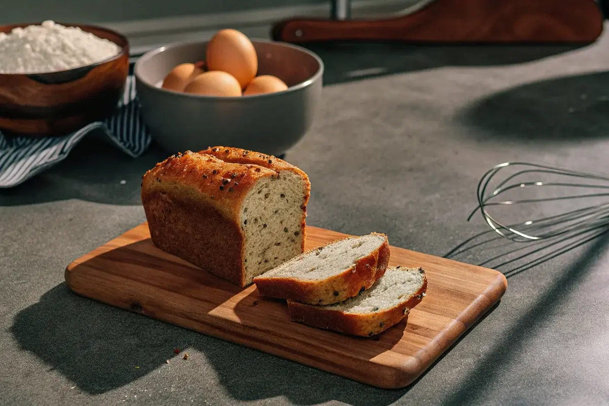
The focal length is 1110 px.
distance between the loaf of bread seen at (228, 210) and the gray ceramic bowl seen at (230, 113): 0.185 metres.
camera depth of the gray ceramic bowl seen at (230, 113): 0.954 metres.
point-to-point distance the brown egg seen at (232, 55)–the spot at (534, 203): 0.298 metres.
d_depth(the spot at (534, 203), the spot at (412, 286)): 0.186 metres.
the brown egg seen at (232, 55) range from camera: 0.997 metres.
straight-line distance the spot at (260, 87) to the spot at (55, 249): 0.233 metres.
depth of the loaf of bread seen at (228, 210): 0.788 metres.
